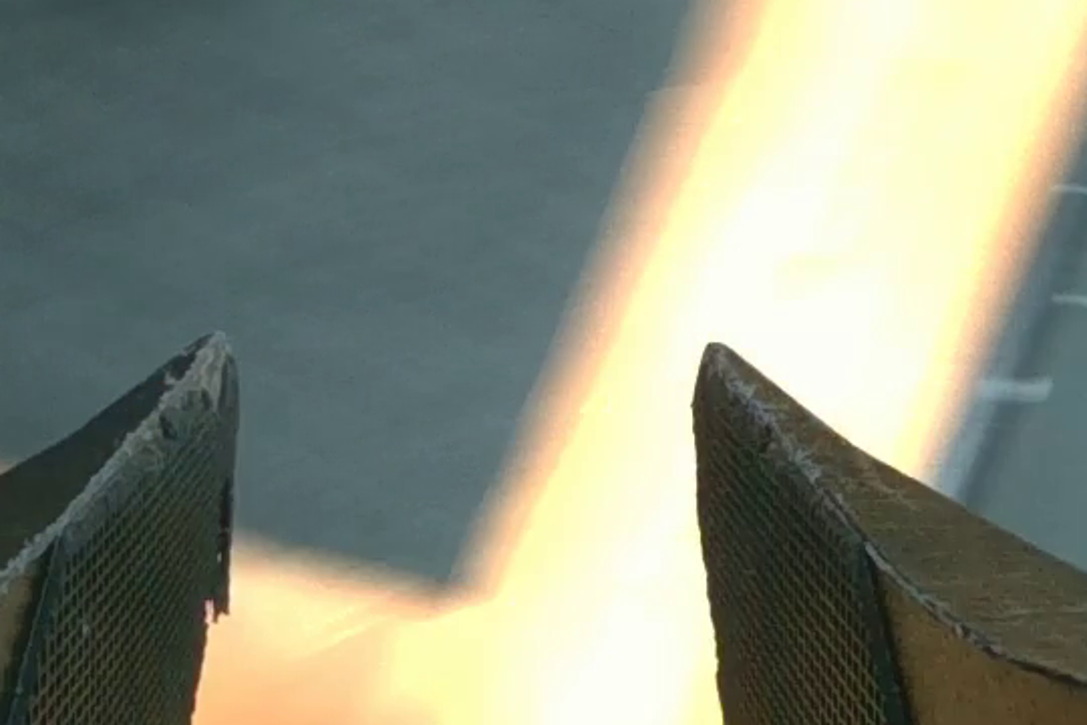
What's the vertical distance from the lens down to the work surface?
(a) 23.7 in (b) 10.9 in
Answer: (b)
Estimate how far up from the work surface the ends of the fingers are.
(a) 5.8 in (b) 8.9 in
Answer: (a)
